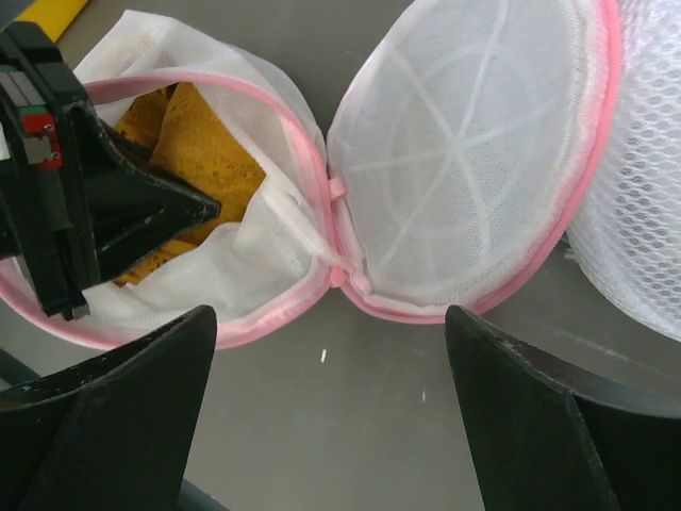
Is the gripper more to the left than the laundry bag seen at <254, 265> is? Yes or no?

no

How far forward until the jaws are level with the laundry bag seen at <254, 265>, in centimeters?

4.6 cm ahead.

